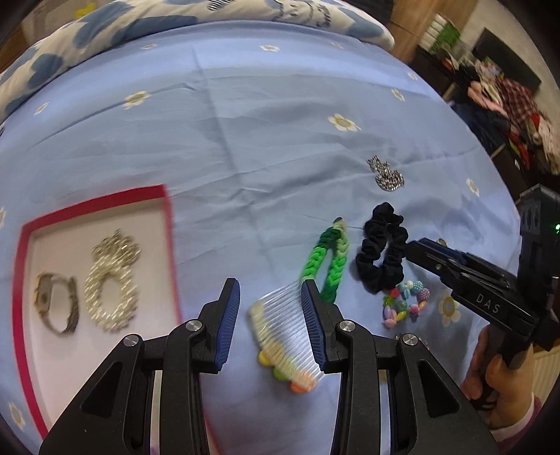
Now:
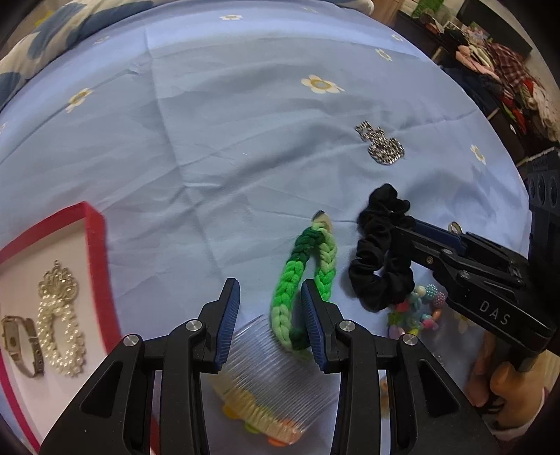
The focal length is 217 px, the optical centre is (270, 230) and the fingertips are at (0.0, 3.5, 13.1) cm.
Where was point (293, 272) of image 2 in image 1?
[319, 254]
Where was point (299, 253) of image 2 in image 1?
[323, 243]
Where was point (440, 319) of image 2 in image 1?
[425, 309]
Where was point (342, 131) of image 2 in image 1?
[356, 162]
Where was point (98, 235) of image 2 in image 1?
[166, 214]
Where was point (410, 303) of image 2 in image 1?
[400, 291]
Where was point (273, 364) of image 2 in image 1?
[299, 323]
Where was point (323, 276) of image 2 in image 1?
[338, 260]
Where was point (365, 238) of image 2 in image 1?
[368, 238]
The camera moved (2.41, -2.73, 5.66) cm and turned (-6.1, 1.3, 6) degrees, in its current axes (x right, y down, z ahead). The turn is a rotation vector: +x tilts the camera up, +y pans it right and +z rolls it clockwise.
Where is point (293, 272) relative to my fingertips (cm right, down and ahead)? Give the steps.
In image 1: (319, 254)
Lens distortion: small
Without the rotation = (319, 254) rotated by (6.1, -1.3, -6) degrees = (315, 226)
Disparity in y = 226 - 272 = -46 px
Pixels from centre = 226 - 230 = -4 px
Depth = (focal length * move down - pixels from centre * move ahead) / disparity = (217 * (-2.73) - (-4) * 5.66) / (-46) = (-592.41 - (-22.64)) / (-46) = -569.77 / (-46) = 12.4 cm
Right of the camera = (x - centre x) * depth / focal length = (293 - 270) * 12.4 / 217 = 1.3 cm
Down from the camera = (y - centre y) * depth / focal length = (272 - 230) * 12.4 / 217 = 2.4 cm
Offset = (right, down, depth) - fingertips = (1.3, 2.4, 12.4) - (0.0, 3.5, 13.1) = (1.3, -1.1, -0.7) cm
If I closed now, would that point be between the fingertips? maybe
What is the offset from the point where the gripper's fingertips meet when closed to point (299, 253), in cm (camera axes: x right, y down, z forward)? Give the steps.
In image 1: (323, 243)
Lens distortion: small
Without the rotation = (323, 243) rotated by (6.1, -1.3, -6) degrees = (318, 215)
Disparity in y = 215 - 253 = -38 px
Pixels from centre = 215 - 230 = -15 px
Depth = (focal length * move down - pixels from centre * move ahead) / disparity = (217 * (-2.73) - (-15) * 5.66) / (-38) = (-592.41 - (-84.9)) / (-38) = -507.51 / (-38) = 13.4 cm
Right of the camera = (x - centre x) * depth / focal length = (299 - 270) * 13.4 / 217 = 1.8 cm
Down from the camera = (y - centre y) * depth / focal length = (253 - 230) * 13.4 / 217 = 1.4 cm
Offset = (right, down, depth) - fingertips = (1.8, 1.4, 13.4) - (0.0, 3.5, 13.1) = (1.8, -2.1, 0.3) cm
If I closed now, would that point be between the fingertips? no
